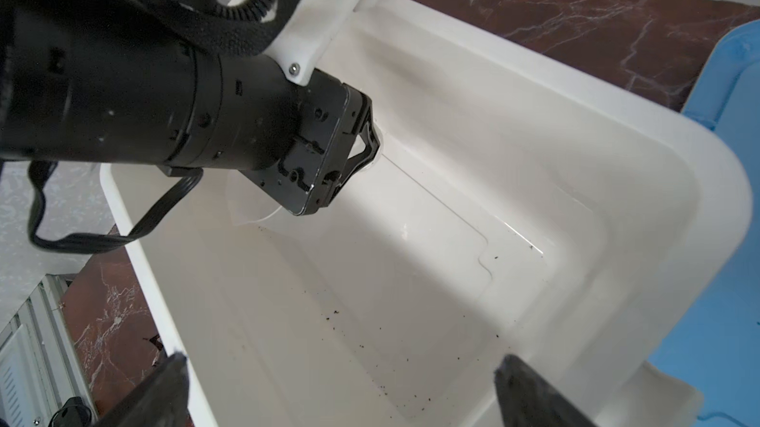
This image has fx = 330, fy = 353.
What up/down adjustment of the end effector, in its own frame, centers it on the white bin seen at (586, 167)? Up by 18 mm
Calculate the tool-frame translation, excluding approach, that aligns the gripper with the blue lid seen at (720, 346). Right by 253 mm, then down by 98 mm
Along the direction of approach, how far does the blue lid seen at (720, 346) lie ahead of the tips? 81 mm
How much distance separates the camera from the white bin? 169 mm
